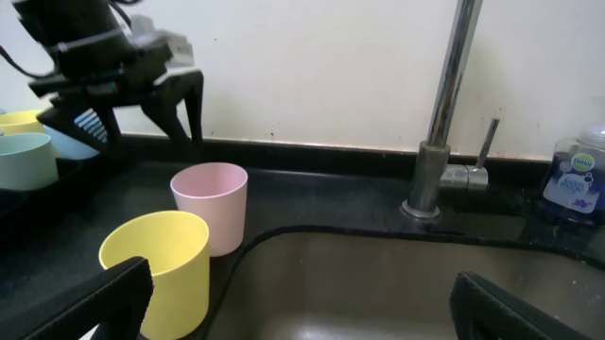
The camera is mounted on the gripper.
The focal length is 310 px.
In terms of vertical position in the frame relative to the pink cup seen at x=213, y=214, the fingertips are further down.
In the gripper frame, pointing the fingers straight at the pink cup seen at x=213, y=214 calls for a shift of 9 centimeters to the left and 10 centimeters down.
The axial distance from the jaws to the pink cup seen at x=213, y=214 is 17 centimeters.
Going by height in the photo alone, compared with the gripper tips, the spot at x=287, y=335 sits lower.
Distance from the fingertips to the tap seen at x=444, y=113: 32 centimeters.
